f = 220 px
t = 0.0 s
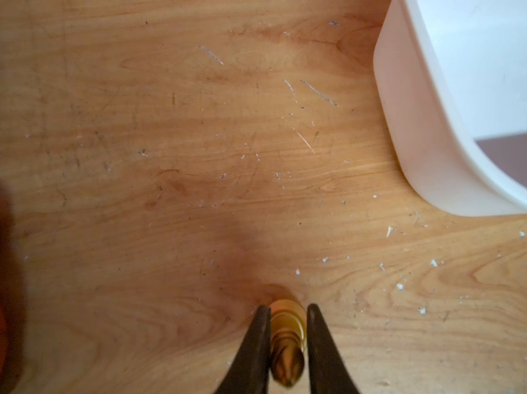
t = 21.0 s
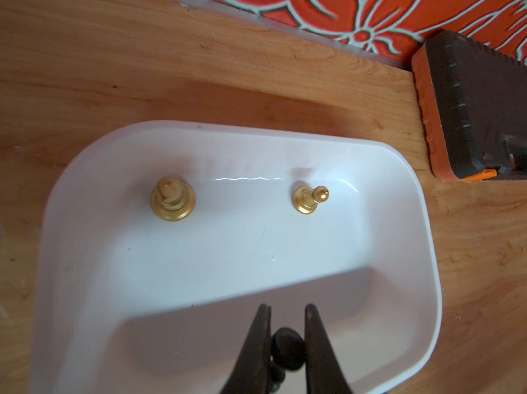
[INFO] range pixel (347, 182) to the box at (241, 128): 13.8cm
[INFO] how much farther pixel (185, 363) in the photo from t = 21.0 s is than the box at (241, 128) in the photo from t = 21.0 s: 2.9cm
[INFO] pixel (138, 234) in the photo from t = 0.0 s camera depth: 14.8cm
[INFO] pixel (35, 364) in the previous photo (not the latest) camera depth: 13.7cm
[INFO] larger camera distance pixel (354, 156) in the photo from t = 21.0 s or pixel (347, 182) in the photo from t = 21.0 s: pixel (347, 182) in the photo from t = 21.0 s
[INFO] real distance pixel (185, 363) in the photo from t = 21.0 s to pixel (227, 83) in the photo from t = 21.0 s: 21.3cm
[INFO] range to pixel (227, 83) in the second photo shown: 20.8cm
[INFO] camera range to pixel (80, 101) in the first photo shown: 17.3cm
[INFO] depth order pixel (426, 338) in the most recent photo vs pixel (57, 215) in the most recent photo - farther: pixel (426, 338) in the most recent photo
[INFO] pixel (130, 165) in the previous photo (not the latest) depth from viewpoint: 15.9cm
